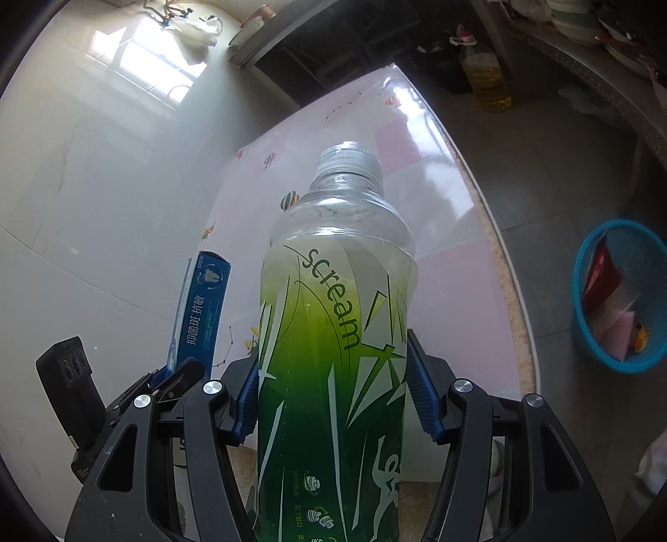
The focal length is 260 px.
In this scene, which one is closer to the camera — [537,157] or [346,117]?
[346,117]

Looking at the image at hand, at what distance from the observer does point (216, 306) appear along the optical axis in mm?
223

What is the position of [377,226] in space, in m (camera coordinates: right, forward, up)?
(0.015, 0.101, 0.019)

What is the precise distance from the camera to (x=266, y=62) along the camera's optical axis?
93.2cm

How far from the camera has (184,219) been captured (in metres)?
0.589

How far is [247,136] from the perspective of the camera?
827 millimetres

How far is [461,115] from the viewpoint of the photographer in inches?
32.90

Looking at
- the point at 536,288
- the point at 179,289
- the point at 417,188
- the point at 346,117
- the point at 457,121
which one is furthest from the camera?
the point at 457,121

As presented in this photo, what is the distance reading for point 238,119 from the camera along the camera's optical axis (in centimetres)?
80.1

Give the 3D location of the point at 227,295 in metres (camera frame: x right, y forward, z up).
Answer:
(-0.156, 0.332, -0.029)

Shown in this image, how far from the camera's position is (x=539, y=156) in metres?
0.564

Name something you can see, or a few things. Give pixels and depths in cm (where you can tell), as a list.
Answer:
- green bottle (334, 355): 8.1 cm
- blue basket (584, 334)

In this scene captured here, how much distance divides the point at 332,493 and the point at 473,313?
11.7cm

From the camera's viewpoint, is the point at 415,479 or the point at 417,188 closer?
the point at 415,479

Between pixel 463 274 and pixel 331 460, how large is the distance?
0.127 m

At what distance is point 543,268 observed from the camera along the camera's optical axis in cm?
48.1

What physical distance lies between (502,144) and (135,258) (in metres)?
1.131

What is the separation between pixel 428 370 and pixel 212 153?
34.01 inches
